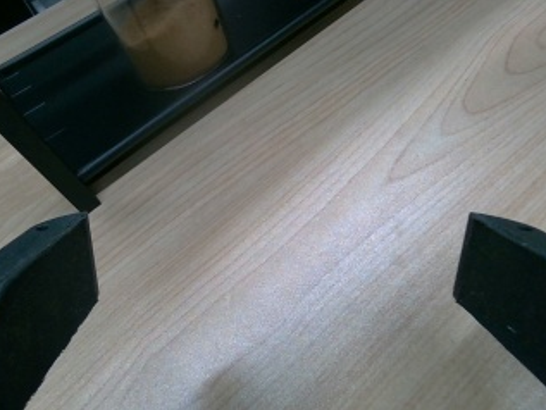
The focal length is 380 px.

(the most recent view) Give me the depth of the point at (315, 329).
165 mm.
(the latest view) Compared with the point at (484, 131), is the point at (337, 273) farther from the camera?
No.
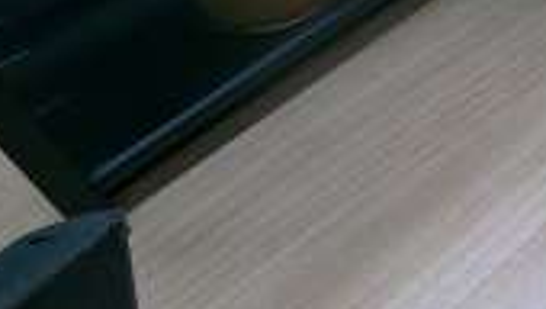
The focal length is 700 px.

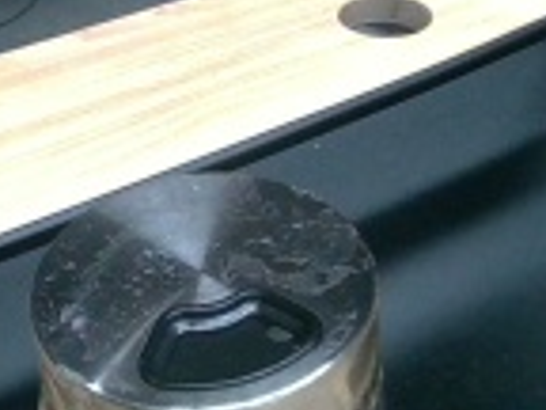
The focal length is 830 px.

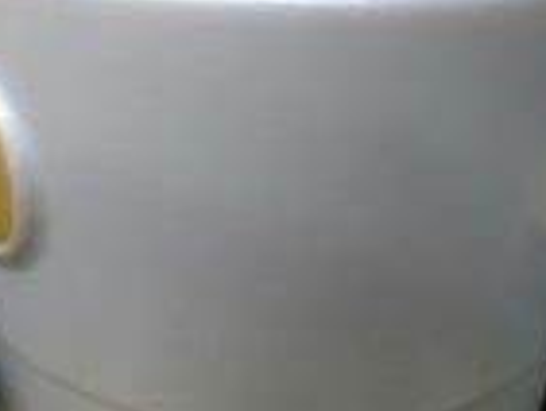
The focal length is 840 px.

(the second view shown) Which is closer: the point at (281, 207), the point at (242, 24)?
The point at (281, 207).
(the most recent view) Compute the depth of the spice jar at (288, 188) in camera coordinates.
44 mm.
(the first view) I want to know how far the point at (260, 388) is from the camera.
153 mm.
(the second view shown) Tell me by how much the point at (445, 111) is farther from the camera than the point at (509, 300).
64 mm.
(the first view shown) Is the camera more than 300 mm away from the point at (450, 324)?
No.
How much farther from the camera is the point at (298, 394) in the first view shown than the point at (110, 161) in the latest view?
106 mm.
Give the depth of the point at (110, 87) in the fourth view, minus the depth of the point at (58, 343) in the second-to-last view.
-74 mm.
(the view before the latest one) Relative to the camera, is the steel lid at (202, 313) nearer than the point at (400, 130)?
Yes.
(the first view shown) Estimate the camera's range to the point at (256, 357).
160 mm.
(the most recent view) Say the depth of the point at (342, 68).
41 mm.
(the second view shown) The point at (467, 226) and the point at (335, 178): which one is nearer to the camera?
The point at (467, 226).
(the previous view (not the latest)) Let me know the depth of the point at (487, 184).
304 mm.
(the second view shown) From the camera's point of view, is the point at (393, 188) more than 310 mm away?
No.
